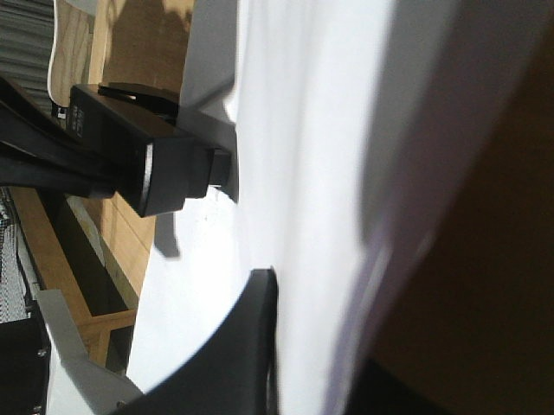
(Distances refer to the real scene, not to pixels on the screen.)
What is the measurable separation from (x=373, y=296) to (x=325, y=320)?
0.042 m

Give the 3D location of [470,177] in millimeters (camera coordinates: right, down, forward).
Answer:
(47, -4, 107)

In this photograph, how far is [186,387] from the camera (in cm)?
6.3

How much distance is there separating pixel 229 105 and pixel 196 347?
0.135m

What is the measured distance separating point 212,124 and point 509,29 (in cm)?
13.1

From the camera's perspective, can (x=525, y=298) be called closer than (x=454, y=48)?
No

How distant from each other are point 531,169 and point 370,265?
5.2 cm

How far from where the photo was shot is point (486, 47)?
9.0 cm

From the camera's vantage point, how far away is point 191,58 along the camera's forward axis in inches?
8.40

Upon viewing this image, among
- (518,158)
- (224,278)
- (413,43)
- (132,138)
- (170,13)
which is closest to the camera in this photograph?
(413,43)

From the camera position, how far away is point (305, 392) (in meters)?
0.076

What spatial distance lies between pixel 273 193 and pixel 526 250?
0.241 ft

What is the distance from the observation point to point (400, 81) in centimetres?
8.2

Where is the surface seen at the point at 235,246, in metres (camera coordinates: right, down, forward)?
(-0.019, 0.024, 0.186)

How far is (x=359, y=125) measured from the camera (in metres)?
0.087

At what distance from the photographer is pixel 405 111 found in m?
0.082

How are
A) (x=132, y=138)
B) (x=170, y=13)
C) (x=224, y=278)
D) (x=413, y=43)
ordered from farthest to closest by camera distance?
(x=170, y=13) → (x=224, y=278) → (x=132, y=138) → (x=413, y=43)

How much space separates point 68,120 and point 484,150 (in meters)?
0.201

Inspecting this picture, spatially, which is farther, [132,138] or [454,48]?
[132,138]

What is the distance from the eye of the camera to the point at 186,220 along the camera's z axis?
23.0 cm

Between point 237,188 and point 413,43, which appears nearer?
point 413,43

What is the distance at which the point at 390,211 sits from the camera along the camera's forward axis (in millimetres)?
82

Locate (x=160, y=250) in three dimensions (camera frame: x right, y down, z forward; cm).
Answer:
(-7.1, 3.5, 26.0)
